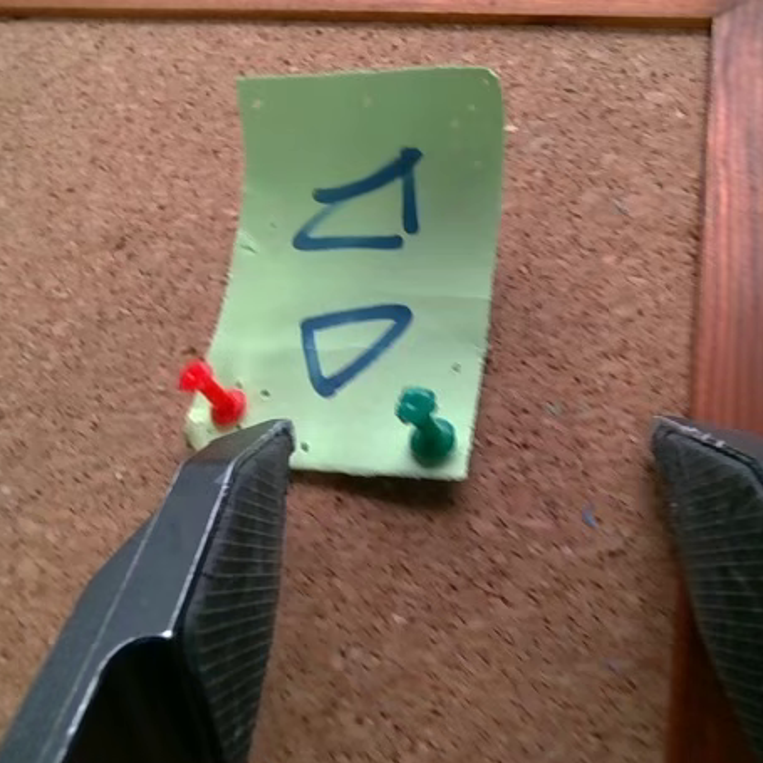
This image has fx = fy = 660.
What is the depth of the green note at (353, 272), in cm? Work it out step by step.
Physical span ≈ 7.1 cm
Edge pixels: (323, 472), (385, 71)
Apparent span = √((385 - 323)² + (472 - 71)²) = 406 px
Depth = focal length × physical span / apparent span = 660 × 7.1 / 406 = 11.5 cm
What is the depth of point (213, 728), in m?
0.065
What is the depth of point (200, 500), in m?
0.075
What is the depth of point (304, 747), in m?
0.091
